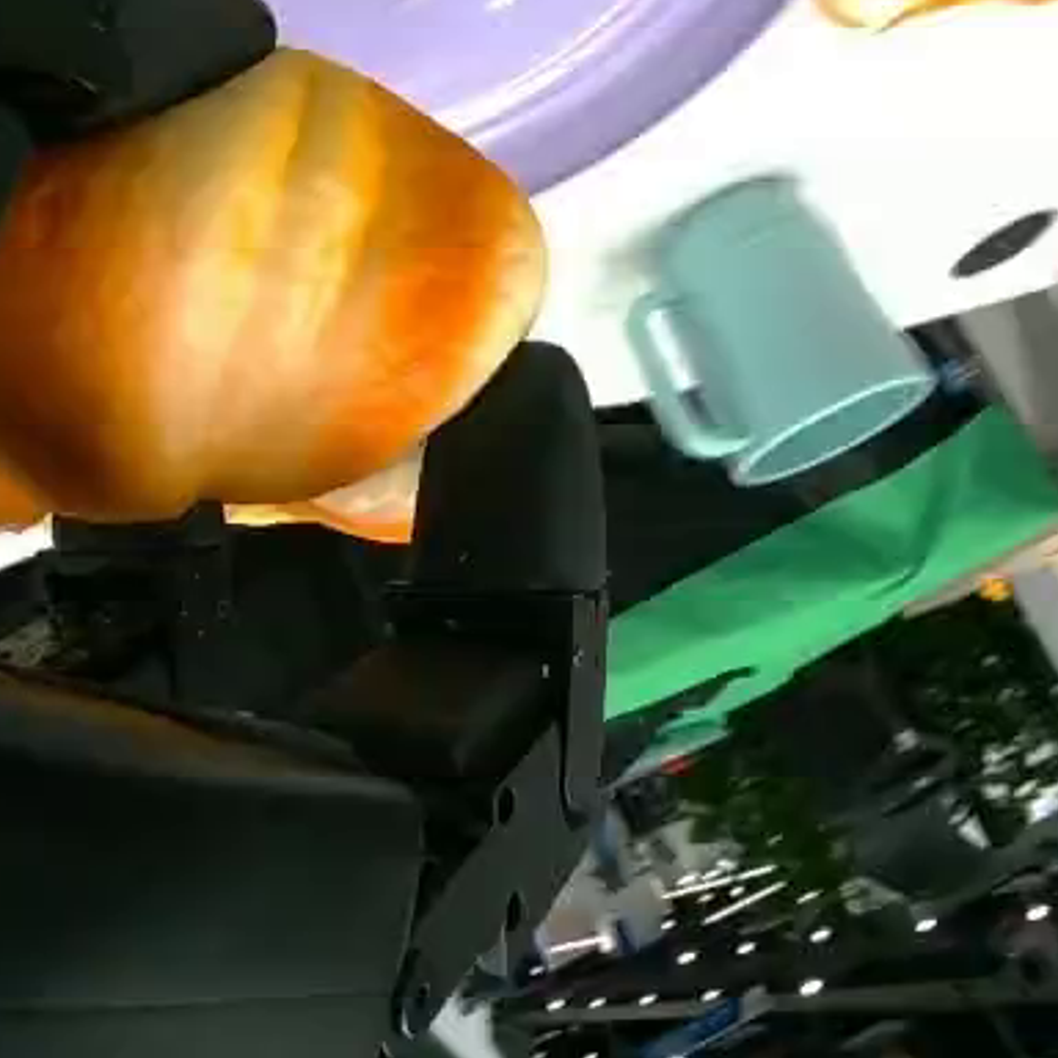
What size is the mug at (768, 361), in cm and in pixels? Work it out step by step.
True span ~ 11.0 cm
Edges: (668, 223), (837, 455)
Span in pixels = sqrt((837 - 668)**2 + (455 - 223)**2) = 287 px
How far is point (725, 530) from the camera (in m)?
0.94
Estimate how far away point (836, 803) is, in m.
2.14
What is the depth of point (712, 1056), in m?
3.74
